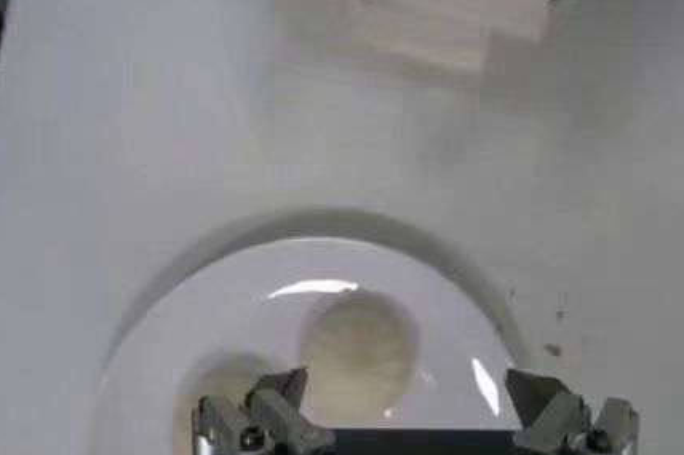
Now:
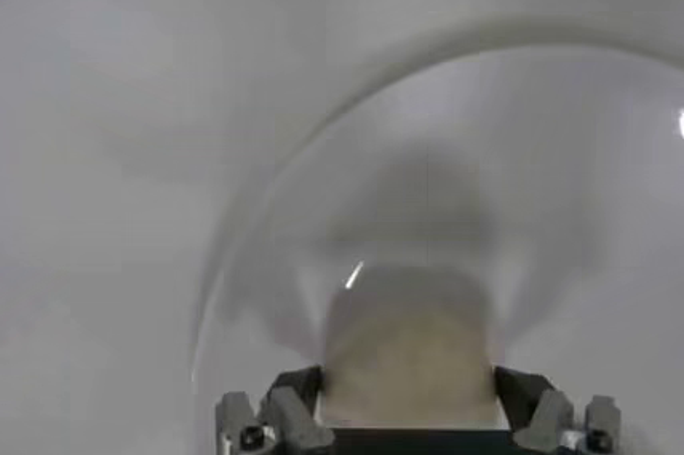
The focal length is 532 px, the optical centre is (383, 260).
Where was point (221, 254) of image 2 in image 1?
[120, 328]
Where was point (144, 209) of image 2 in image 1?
[73, 291]
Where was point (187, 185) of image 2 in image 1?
[106, 280]
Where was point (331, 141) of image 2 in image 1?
[203, 273]
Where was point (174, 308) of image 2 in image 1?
[81, 359]
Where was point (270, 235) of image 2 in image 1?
[152, 325]
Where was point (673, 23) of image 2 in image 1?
[443, 226]
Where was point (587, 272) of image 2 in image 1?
[359, 376]
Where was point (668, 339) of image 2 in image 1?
[406, 427]
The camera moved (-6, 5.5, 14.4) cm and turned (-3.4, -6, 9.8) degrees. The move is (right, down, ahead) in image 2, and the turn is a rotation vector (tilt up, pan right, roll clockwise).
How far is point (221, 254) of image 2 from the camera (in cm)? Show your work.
Same point in image 1: (120, 328)
Lens distortion: small
Corrected for the turn = (120, 328) rotated by (3.4, 6, -9.8) degrees = (199, 331)
Disparity in y = 331 − 254 = 77 px
Pixels from centre = 331 − 260 = 71 px
Depth = (focal length × move down − pixels from centre × move ahead) / disparity = (532 × 5.5 − 71 × 14.4) / 77 = (2926 − 1022.4) / 77 = 1903.6 / 77 = 24.7 cm
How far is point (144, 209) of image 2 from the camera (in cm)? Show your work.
Same point in image 1: (73, 291)
Lens distortion: small
Corrected for the turn = (73, 291) rotated by (3.4, 6, -9.8) degrees = (151, 304)
Disparity in y = 304 − 209 = 95 px
Pixels from centre = 304 − 260 = 44 px
Depth = (focal length × move down − pixels from centre × move ahead) / disparity = (532 × 5.5 − 44 × 14.4) / 95 = (2926 − 633.6) / 95 = 2292.4 / 95 = 24.1 cm
